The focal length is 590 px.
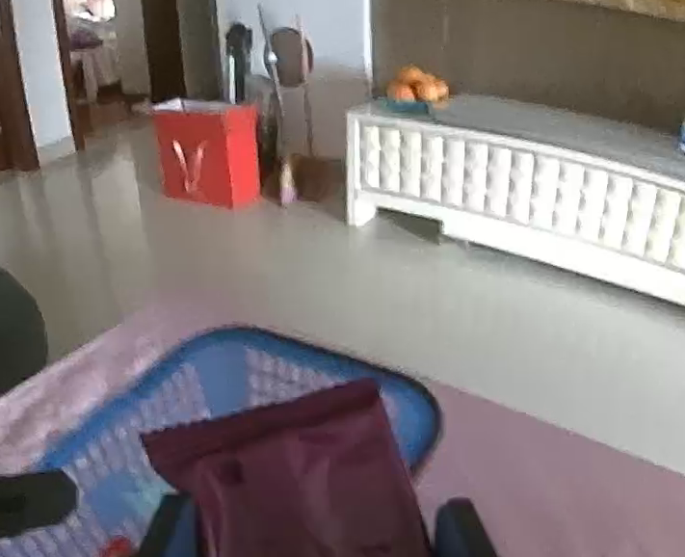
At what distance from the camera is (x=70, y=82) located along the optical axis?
8.978 feet

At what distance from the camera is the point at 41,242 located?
1942 mm

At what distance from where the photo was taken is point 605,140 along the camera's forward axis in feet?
4.710

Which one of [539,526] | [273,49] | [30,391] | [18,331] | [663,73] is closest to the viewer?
[539,526]

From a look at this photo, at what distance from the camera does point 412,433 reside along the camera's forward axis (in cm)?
31.2

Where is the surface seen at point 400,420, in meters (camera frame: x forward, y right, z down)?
(0.331, 0.034, 0.081)

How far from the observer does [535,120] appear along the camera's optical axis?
157.6 centimetres

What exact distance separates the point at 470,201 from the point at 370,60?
26.91 inches

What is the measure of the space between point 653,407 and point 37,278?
1.775m

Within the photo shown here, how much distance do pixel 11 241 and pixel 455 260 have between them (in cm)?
160.0

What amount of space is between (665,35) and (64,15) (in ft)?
8.701

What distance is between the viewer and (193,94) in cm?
337.1

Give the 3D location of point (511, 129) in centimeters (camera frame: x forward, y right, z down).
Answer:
(151.5, 45.2, -40.8)

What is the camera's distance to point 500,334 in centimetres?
137.9

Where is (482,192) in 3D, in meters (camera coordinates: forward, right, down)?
(1.628, 0.393, -0.248)

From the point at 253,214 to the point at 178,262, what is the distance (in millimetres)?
369

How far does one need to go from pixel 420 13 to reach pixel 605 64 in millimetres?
628

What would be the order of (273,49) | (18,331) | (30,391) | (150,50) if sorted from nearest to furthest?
(30,391) < (18,331) < (273,49) < (150,50)

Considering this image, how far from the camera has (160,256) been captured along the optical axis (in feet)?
5.836

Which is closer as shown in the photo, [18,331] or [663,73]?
[18,331]

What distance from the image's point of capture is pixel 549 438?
46.7 centimetres

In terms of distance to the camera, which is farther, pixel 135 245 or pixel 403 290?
pixel 135 245

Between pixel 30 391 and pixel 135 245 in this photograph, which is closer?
pixel 30 391
